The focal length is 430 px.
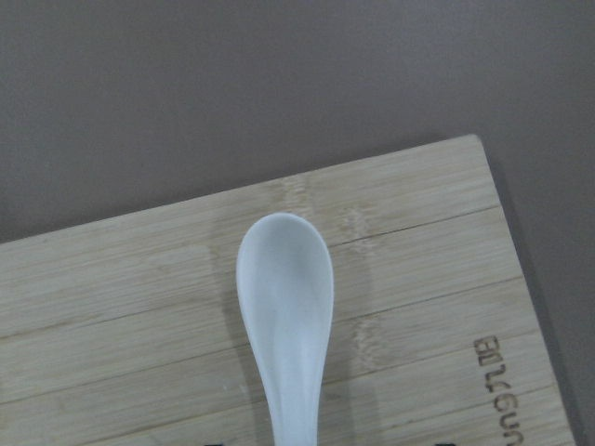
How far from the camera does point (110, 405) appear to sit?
16.7cm

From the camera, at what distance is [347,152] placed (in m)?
0.20

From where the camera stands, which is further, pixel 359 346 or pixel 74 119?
pixel 74 119

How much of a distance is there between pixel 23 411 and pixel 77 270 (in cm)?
5.7

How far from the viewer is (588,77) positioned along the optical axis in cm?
20.6

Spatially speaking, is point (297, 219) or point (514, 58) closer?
point (297, 219)

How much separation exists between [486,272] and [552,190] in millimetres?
58

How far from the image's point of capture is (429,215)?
0.588 feet

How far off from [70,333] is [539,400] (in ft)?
0.61

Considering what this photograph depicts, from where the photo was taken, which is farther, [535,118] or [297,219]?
[535,118]

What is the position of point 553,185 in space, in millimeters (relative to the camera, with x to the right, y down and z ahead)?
(117, -18, 198)

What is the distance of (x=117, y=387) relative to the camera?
168 millimetres

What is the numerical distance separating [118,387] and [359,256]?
0.11m

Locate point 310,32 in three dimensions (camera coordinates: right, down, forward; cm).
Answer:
(0.6, -9.2, 20.6)

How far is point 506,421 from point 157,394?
13.6 centimetres

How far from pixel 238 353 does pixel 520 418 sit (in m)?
0.11

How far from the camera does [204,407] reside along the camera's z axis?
16.7 cm

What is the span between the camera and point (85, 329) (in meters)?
0.17

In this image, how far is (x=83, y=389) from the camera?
0.17m

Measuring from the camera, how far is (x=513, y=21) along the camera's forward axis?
20.9 centimetres

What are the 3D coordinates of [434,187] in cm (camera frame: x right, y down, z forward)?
(5.7, -1.6, 18.1)
